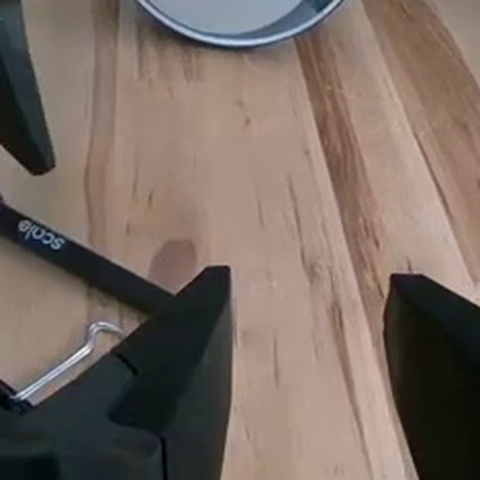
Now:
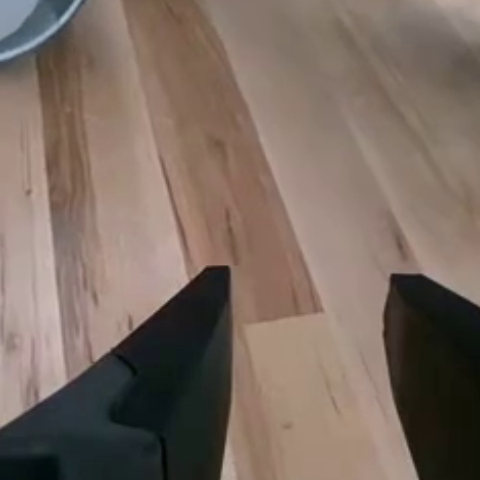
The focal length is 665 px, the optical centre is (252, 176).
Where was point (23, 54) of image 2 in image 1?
[289, 37]
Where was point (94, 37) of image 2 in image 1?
[342, 28]
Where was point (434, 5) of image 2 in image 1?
out of view
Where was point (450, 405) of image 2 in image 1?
on the gripper
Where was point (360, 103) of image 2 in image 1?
out of view
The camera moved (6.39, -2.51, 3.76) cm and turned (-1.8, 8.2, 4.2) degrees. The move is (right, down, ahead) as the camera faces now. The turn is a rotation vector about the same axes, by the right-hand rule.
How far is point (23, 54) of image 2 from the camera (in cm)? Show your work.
In image 1: (289, 37)
Lens distortion: small
With the camera's turn undone = (289, 37) rotated by (1.8, -8.2, -4.2) degrees = (182, 16)
Shift in x = 182 - 23 = 159 px
Pixels from centre = 182 - 252 = -70 px
Depth = (focal length * move right - pixels from centre * move ahead) / shift = (665 * 6.39 - (-70) * 3.76) / 159 = (4249.35 - (-263.2)) / 159 = 4512.55 / 159 = 28.4 cm
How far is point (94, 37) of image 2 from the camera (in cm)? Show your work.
In image 1: (342, 28)
Lens distortion: small
With the camera's turn undone = (342, 28) rotated by (1.8, -8.2, -4.2) degrees = (235, 4)
Shift in x = 235 - 94 = 141 px
Pixels from centre = 235 - 252 = -17 px
Depth = (focal length * move right - pixels from centre * move ahead) / shift = (665 * 6.39 - (-17) * 3.76) / 141 = (4249.35 - (-63.92)) / 141 = 4313.27 / 141 = 30.6 cm
